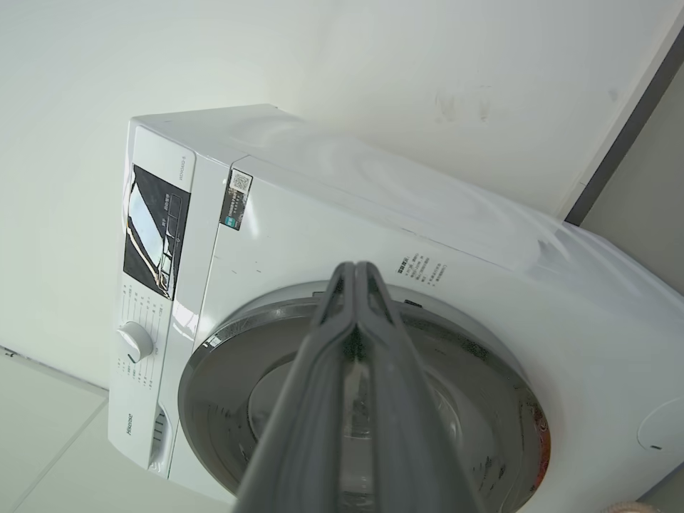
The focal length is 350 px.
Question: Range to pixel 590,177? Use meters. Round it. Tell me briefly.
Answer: Looking through the camera, pixel 590,177 is about 0.86 meters away.

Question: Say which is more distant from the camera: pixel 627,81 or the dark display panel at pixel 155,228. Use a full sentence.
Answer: In terms of distance to the camera, between pixel 627,81 and the dark display panel at pixel 155,228 the larger belongs to pixel 627,81.

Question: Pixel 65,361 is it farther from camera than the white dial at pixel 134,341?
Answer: Yes.

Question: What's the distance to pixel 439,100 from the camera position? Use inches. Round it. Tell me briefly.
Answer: Looking through the camera, pixel 439,100 is about 33 inches away.

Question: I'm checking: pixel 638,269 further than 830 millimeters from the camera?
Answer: No.

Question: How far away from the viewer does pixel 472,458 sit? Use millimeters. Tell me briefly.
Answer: Pixel 472,458 has a depth from the camera of 452 millimeters.

